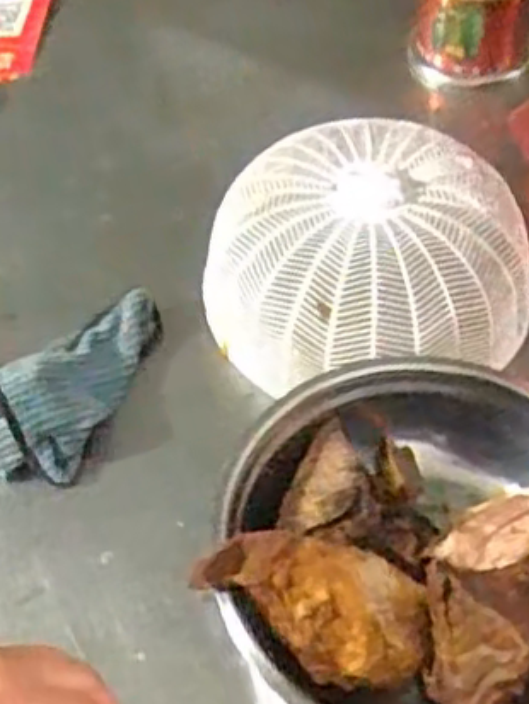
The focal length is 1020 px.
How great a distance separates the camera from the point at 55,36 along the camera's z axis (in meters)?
1.009

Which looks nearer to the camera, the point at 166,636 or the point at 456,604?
the point at 456,604

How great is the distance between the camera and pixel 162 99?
1037 mm

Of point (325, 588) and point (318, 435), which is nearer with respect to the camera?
point (325, 588)

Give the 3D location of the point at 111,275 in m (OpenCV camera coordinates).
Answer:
(-0.126, -0.064, 0.833)

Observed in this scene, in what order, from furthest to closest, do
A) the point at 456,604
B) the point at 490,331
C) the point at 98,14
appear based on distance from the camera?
the point at 98,14 > the point at 490,331 > the point at 456,604

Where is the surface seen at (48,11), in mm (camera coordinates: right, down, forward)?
(-221, -349, 1012)

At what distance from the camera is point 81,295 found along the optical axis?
2.711 ft

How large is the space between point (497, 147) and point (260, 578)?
50.0 centimetres

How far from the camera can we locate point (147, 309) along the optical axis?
76.3 centimetres

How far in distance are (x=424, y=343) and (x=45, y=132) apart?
1.629 ft

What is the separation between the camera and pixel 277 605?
0.567 metres

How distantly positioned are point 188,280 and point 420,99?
351 millimetres

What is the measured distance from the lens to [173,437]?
0.713 metres

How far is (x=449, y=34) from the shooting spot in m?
0.923

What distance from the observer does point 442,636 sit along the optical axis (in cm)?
57.0

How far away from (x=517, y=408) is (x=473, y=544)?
9.6 cm

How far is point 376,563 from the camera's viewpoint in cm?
57.4

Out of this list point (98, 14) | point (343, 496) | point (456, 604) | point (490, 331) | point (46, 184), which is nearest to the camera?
point (456, 604)

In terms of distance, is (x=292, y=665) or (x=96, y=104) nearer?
(x=292, y=665)

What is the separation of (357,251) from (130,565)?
254 millimetres

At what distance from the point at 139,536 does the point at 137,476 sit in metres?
0.044

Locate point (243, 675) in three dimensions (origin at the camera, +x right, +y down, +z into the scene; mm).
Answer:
(-13, 193, 626)
